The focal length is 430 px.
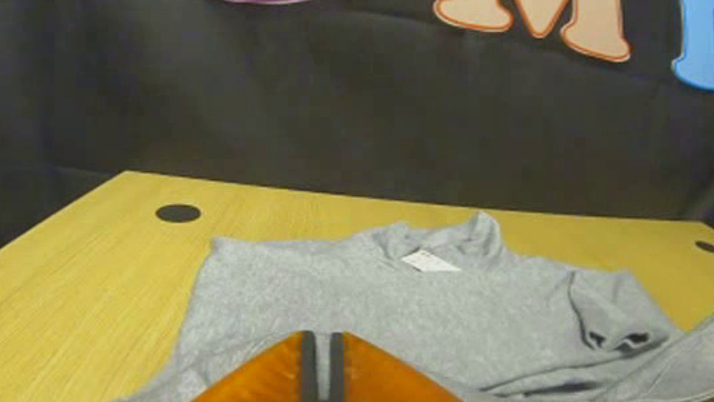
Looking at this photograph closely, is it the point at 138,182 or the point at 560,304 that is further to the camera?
the point at 138,182

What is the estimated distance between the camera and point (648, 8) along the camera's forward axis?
21.47 inches

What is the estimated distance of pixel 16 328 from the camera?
0.23m

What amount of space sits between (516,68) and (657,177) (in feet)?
1.22

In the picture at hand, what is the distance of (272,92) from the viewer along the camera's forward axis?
55.5 centimetres

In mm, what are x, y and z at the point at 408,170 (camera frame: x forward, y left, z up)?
(628, -77, 51)

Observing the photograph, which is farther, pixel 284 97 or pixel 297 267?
pixel 284 97

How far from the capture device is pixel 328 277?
38.6 centimetres

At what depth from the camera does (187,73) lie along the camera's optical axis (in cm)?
52.8

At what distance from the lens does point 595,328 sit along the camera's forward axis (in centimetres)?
32.7

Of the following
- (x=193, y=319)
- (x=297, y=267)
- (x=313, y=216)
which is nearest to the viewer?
(x=193, y=319)

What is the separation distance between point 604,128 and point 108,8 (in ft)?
2.63

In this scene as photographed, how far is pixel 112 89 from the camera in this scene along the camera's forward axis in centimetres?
51.7

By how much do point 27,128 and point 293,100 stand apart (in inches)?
16.78

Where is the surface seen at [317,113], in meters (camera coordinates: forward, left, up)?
(0.574, 0.054, 0.138)

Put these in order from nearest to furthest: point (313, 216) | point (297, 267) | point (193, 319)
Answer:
point (193, 319), point (297, 267), point (313, 216)

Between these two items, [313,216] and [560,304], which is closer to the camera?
[560,304]

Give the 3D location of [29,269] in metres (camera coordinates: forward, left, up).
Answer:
(0.309, 0.306, -0.080)

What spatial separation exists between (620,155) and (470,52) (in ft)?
1.12

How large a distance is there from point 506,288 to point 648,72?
0.53 meters

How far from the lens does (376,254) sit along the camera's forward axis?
0.45 metres

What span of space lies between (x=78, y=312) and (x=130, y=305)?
0.05m

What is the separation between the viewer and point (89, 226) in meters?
0.42
